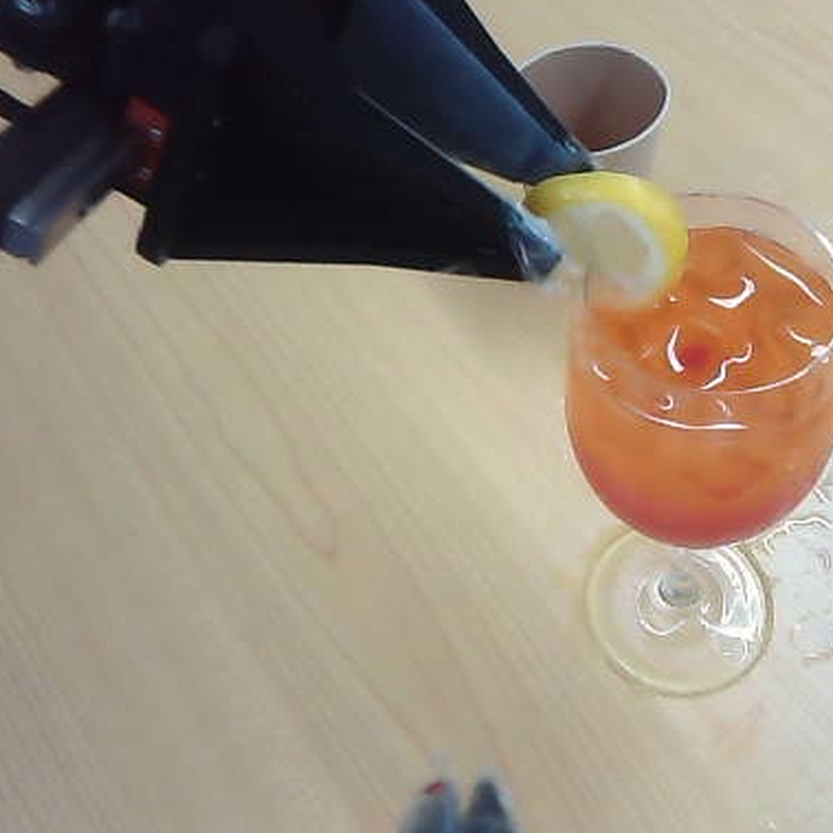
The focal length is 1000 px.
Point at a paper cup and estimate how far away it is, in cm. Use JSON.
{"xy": [603, 89], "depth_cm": 47.4}
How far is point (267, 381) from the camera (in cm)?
48.0
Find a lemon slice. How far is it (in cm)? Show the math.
Position in the image: (618, 225)
Endpoints: (559, 176), (676, 276)
Apparent size = √((676 − 559)² + (276 − 176)²) = 154 px
True size ≈ 3.8 cm
Distance = focal length × true size / apparent size = 1000 × 3.8 / 154 = 24.7 cm
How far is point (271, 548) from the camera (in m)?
0.43
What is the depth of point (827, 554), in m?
0.42
